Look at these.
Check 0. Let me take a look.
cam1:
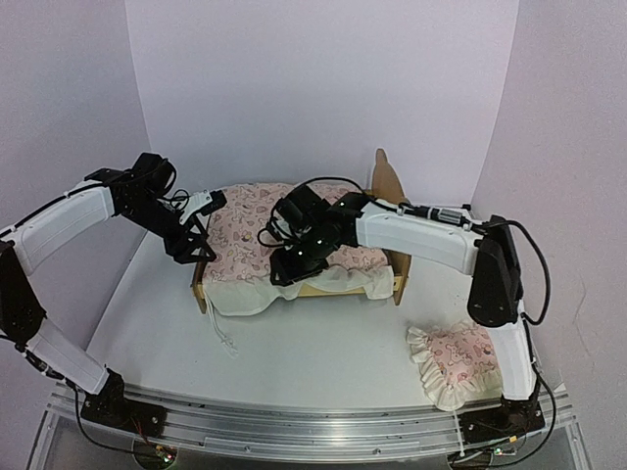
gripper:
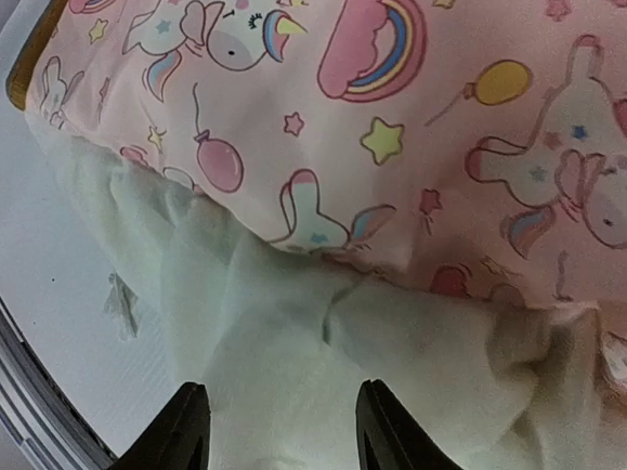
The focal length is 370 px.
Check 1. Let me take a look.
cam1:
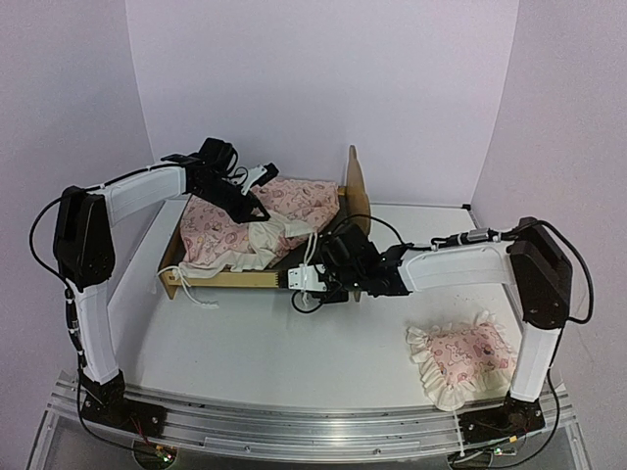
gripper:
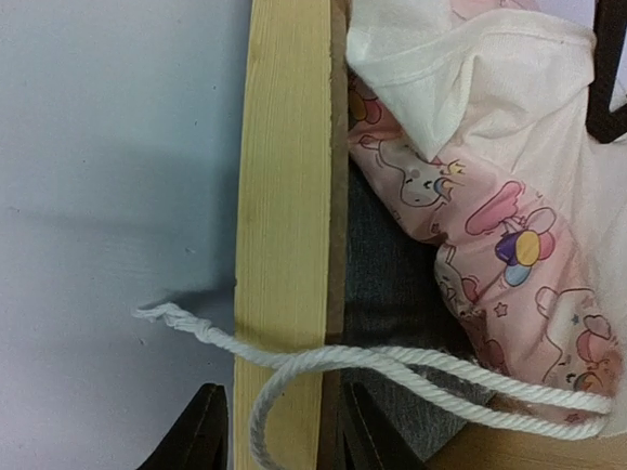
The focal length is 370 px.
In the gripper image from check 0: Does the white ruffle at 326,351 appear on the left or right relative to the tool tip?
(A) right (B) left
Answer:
A
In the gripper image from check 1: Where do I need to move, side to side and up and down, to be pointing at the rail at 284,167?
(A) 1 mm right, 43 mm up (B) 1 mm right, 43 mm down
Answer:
A
